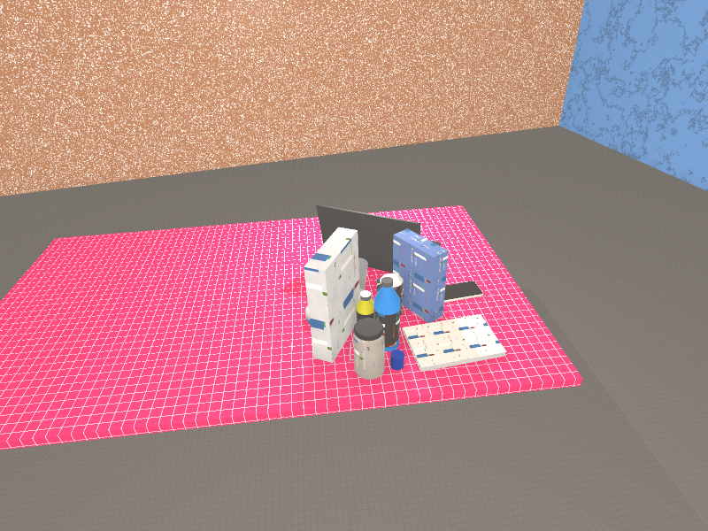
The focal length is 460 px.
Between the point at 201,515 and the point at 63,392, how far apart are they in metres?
0.650

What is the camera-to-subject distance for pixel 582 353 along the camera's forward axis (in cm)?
206.4

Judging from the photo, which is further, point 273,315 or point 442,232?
point 442,232

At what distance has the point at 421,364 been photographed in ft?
3.869

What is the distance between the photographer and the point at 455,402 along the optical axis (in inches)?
73.31

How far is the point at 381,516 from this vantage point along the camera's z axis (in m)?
1.490

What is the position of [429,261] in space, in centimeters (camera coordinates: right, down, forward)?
(20.0, -1.1, 122.7)

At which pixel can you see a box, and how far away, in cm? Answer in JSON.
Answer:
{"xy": [333, 293], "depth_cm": 112.7}

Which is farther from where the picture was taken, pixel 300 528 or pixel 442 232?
pixel 442 232

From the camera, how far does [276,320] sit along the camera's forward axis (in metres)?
1.366

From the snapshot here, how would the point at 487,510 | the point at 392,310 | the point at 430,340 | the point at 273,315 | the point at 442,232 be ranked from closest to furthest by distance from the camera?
1. the point at 392,310
2. the point at 430,340
3. the point at 273,315
4. the point at 487,510
5. the point at 442,232

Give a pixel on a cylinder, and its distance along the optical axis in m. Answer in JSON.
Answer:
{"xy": [396, 359], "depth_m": 1.165}

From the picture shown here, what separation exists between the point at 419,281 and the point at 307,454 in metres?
0.828

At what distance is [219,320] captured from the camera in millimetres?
1375

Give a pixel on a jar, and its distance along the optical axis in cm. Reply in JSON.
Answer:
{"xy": [369, 348], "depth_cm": 109.6}

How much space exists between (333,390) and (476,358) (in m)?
0.378

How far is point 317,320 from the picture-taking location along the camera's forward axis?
45.31 inches

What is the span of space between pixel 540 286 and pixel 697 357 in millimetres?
742

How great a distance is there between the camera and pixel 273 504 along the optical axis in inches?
60.39

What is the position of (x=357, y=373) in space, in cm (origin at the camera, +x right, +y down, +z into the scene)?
(0.8, 27.0, 116.6)
